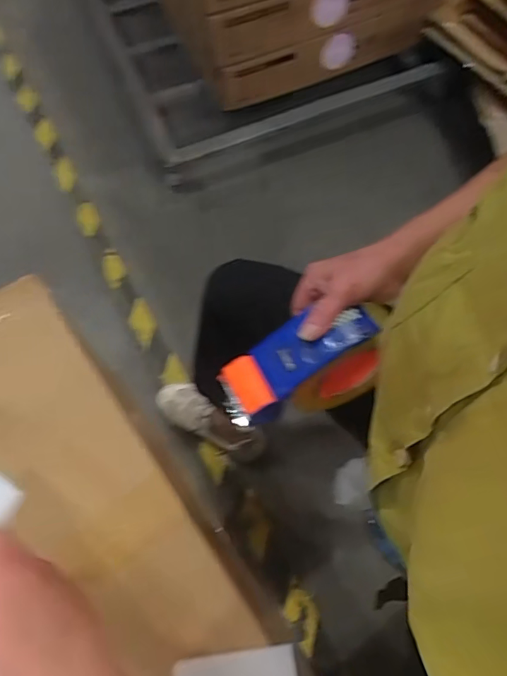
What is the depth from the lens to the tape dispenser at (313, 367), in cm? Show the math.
Edge pixels: (219, 382), (377, 345)
Actual span across the view ≈ 15.7 cm
Span in pixels = √((377 - 219)² + (382 - 345)²) = 162 px
Focal length ≈ 490 px
Distance from the camera = focal length · actual span / span in pixels = 490 · 15.7 / 162 = 47.5 cm
